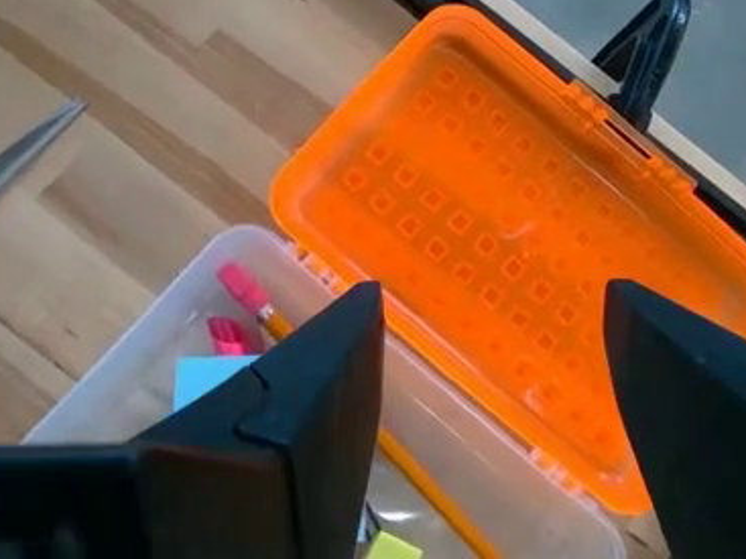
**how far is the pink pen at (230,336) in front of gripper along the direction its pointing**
14.8 centimetres.

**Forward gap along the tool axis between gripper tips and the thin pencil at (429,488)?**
13.3 centimetres.

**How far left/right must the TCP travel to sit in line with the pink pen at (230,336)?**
Left: 10.3 centimetres.

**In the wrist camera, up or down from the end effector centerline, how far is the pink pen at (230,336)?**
Down: 10.0 centimetres.

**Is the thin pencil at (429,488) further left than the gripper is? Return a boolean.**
True

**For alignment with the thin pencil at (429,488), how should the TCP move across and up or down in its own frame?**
Left: 1.7 centimetres, then down: 16.9 centimetres.

